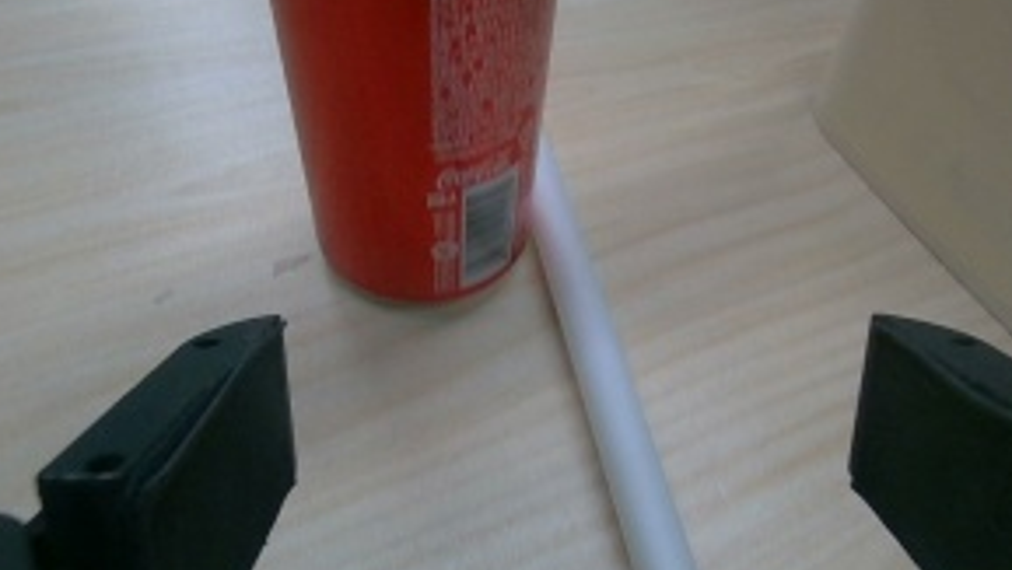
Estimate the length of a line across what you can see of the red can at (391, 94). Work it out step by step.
Actual span: about 5.2 cm
Endpoints: (288, 94), (541, 94)
Span in the image = 541 - 288 = 253 px
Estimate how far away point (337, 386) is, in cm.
18.0
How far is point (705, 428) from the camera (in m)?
0.180
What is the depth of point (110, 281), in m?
0.194
